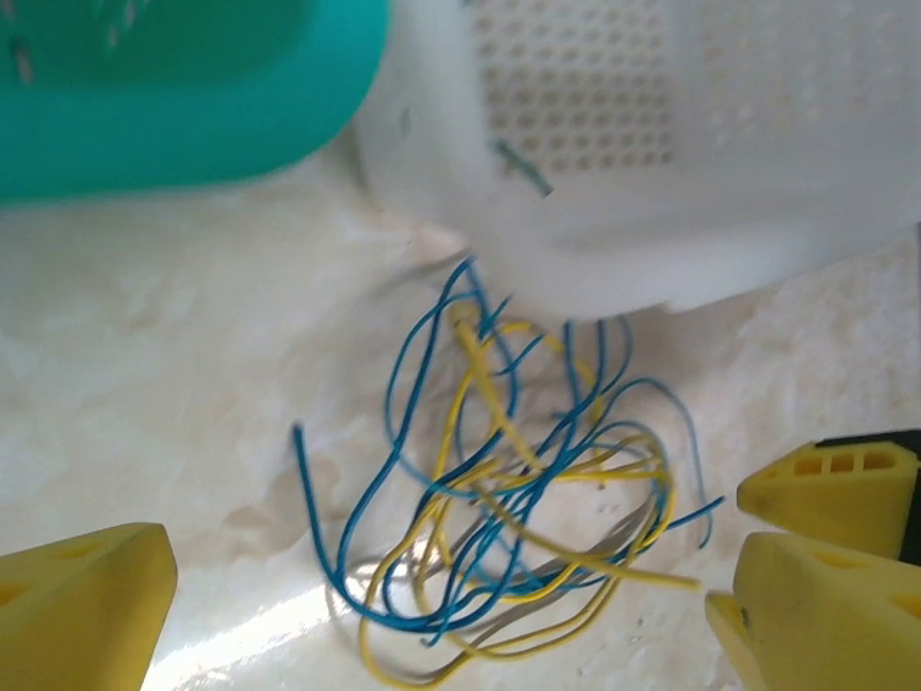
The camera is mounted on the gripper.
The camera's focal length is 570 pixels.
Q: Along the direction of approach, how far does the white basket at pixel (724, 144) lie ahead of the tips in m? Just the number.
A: 0.235
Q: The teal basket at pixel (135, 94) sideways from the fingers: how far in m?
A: left 0.042
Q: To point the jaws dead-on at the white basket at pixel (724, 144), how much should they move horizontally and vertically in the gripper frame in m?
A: right 0.137, up 0.040
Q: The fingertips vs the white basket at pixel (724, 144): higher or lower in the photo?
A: lower
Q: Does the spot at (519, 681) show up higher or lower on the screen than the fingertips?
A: lower
